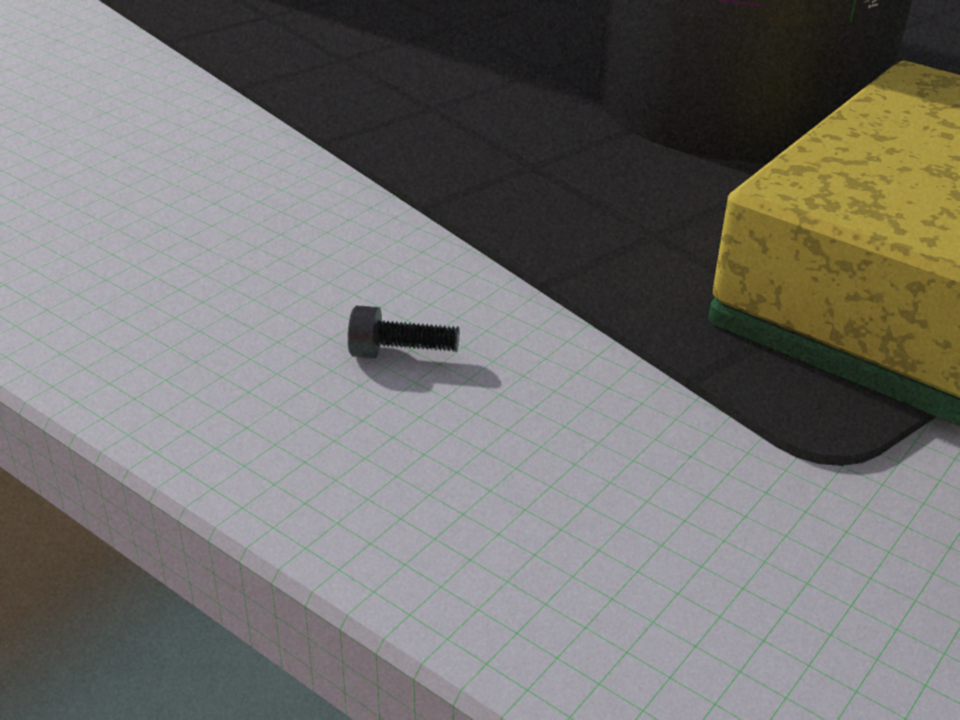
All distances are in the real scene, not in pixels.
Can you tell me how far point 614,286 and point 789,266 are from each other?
47mm

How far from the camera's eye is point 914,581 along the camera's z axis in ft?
0.70

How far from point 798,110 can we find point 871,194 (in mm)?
83

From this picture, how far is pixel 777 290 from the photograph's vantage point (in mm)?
255

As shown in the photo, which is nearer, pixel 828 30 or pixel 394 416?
pixel 394 416

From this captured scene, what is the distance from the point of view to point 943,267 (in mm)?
230

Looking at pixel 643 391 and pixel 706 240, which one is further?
pixel 706 240

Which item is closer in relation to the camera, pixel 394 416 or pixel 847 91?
pixel 394 416

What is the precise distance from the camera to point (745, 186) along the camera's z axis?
25.3 cm

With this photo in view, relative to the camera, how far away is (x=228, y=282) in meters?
0.29

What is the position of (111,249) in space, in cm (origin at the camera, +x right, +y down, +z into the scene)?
(-9.2, -2.8, 29.8)

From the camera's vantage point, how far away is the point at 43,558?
107.8cm

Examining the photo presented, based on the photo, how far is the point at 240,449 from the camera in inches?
9.39

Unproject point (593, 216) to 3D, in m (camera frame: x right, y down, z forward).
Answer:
(0.030, -0.037, 0.311)

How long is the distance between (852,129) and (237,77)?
19.5 centimetres

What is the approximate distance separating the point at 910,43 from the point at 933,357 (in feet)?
0.69

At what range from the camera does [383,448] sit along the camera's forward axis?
0.786 ft
